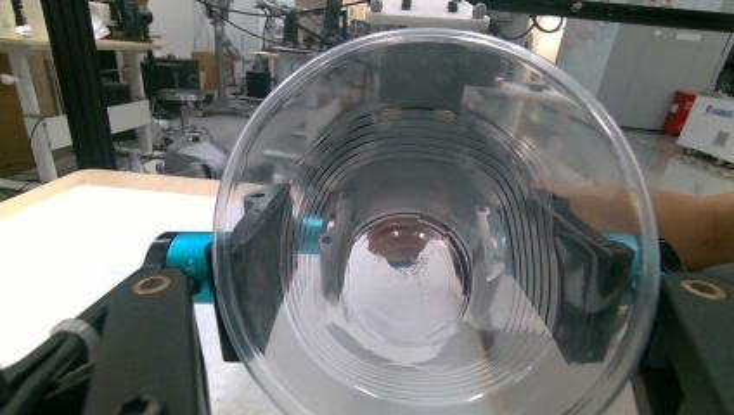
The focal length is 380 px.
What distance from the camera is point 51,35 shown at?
1.039 metres

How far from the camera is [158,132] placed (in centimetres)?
274.0

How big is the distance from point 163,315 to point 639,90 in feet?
18.272

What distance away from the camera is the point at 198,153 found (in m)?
1.932

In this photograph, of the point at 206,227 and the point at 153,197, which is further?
the point at 153,197

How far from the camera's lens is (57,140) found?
1684 millimetres

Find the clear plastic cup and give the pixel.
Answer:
(428, 229)

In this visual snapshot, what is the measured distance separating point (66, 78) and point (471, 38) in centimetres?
138.2

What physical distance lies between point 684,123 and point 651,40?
103.4 centimetres

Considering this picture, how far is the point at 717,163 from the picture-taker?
143.25 inches

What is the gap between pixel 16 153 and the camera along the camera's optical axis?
1964 mm

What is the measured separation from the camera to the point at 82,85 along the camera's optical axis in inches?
43.31

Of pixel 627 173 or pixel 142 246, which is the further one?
pixel 142 246

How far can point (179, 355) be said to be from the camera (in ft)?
0.178

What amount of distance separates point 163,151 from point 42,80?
74.8 cm

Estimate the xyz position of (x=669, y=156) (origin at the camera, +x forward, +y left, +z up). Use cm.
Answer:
(396.6, -321.4, 54.5)

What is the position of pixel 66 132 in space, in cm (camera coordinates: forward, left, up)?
(171.4, 138.4, 34.7)

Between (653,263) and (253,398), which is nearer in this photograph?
(653,263)
